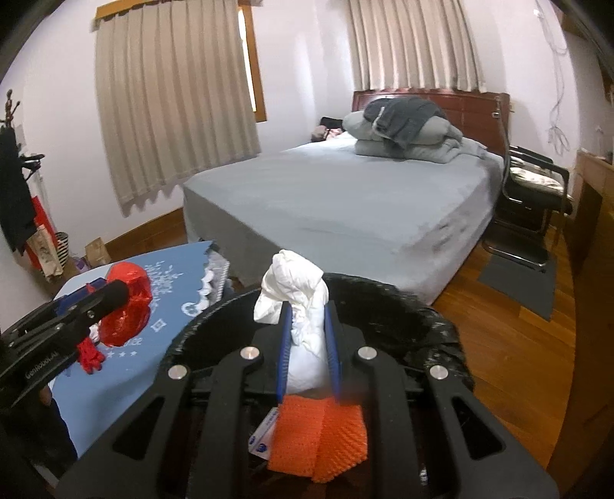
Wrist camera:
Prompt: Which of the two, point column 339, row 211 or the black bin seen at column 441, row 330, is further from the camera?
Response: Point column 339, row 211

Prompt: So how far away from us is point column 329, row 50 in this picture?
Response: 220 cm

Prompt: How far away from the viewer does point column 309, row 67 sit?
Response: 232 cm

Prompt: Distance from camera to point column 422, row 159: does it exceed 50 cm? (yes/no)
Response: Yes

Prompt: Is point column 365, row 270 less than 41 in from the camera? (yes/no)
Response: Yes

